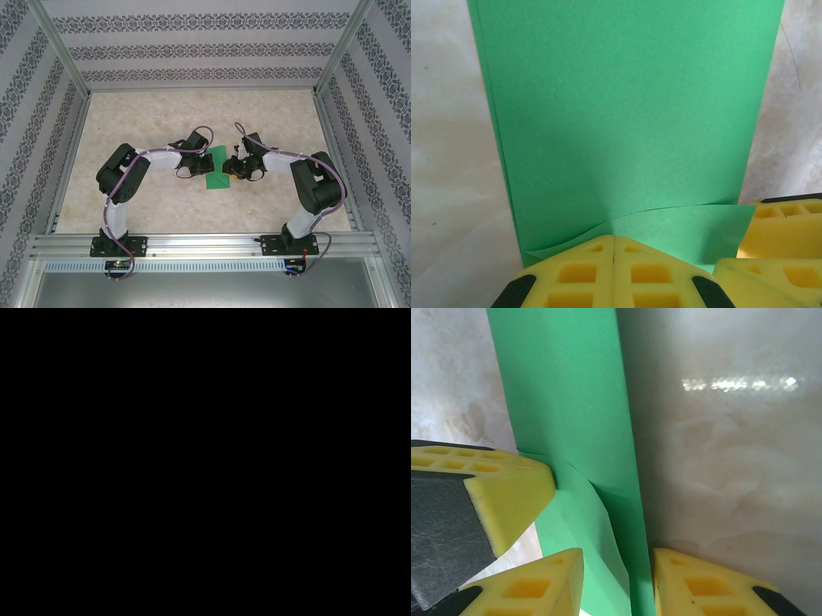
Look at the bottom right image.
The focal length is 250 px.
- left or right from the gripper to the paper at pixel x=565, y=392: left
- required vertical TCP shift to the paper at pixel x=565, y=392, wrist frame: up 2.2 inches
